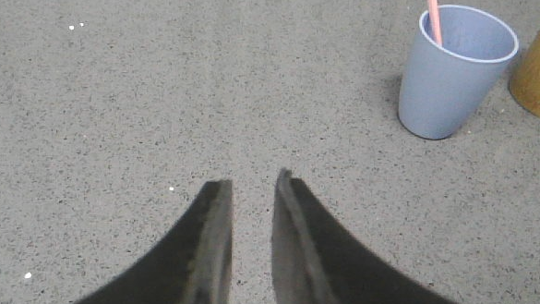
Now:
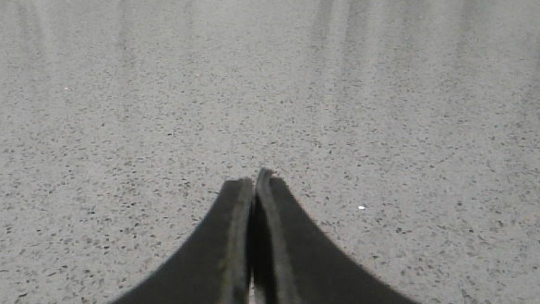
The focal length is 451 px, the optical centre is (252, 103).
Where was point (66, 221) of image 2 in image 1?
out of view
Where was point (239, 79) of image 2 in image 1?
[117, 113]
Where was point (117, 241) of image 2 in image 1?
out of view
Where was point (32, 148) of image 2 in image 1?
out of view
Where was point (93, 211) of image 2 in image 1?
[10, 303]
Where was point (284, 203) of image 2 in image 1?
on the gripper
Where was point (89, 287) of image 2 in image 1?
out of view
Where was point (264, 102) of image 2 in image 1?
[140, 144]
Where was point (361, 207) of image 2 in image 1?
hidden
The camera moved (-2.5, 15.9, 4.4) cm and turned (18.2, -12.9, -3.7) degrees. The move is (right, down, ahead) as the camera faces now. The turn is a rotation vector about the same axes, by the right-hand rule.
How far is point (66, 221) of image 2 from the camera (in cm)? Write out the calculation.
Match in image 1: out of view, so can't triangulate
Depth ≈ 22.1 cm
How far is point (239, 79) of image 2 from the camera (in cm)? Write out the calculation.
Match in image 1: (117, 113)
Lens distortion: small
With the camera's turn undone = (117, 113) rotated by (-18.2, 12.9, 3.7) degrees = (214, 253)
Shift in y = 253 - 79 = 174 px
Pixels from centre = 253 - 103 = 150 px
Depth = (focal length * move down - pixels from centre * move ahead) / shift = (451 * 15.9 - 150 * 4.4) / 174 = (7170.9 - 660) / 174 = 6510.9 / 174 = 37.4 cm
